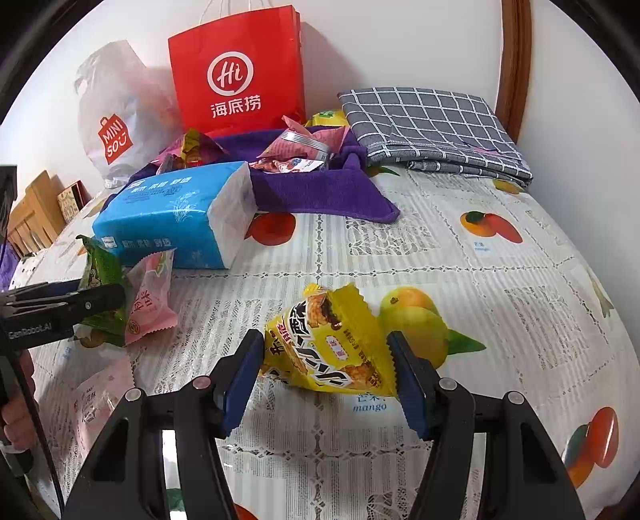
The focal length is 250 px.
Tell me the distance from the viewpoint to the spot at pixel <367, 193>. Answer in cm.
21.5

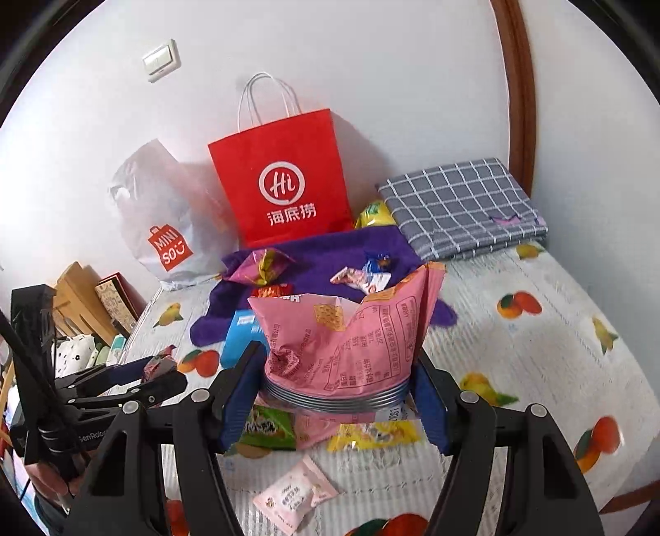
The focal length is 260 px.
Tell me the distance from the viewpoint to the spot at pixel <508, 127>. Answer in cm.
45.8

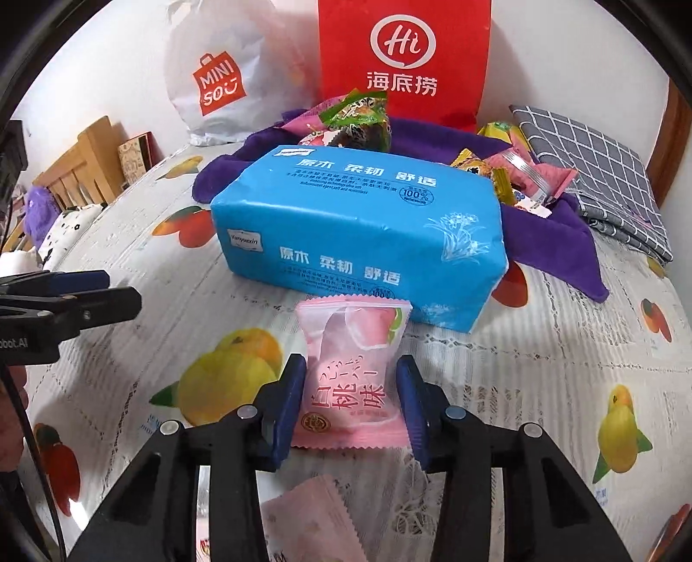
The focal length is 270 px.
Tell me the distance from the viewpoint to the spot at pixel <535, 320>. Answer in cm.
14.4

